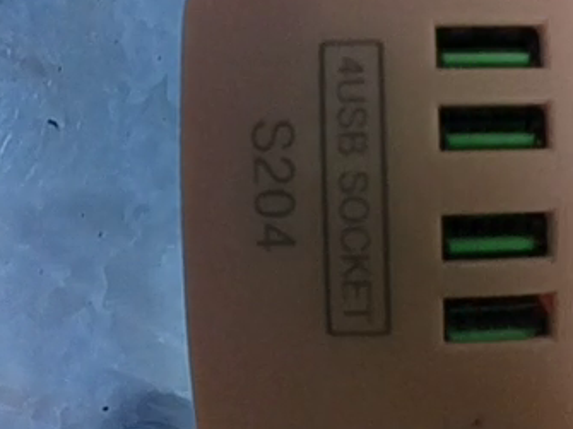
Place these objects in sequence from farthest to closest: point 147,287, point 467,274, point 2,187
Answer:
1. point 147,287
2. point 2,187
3. point 467,274

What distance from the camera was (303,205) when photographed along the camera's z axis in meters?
0.066

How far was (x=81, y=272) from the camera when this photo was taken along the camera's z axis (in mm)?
246

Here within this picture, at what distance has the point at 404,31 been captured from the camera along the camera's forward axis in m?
0.063

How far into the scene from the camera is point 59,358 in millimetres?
239

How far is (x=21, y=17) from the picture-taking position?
0.229 meters

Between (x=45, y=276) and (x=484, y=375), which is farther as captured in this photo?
(x=45, y=276)

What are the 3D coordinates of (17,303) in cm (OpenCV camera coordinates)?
(-11.1, 3.7, 23.1)

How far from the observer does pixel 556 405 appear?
0.204 ft

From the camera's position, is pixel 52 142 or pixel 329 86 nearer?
pixel 329 86

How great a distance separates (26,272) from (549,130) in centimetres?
22.1

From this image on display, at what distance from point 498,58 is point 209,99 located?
3.3 cm

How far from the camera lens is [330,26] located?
0.212 ft

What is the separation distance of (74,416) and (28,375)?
0.027 m

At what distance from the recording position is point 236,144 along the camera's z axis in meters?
0.067

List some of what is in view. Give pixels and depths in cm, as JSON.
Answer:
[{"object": "orange USB power strip", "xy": [387, 250], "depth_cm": 6.4}]

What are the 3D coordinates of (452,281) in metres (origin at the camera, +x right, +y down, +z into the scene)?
(0.018, 0.007, 0.063)
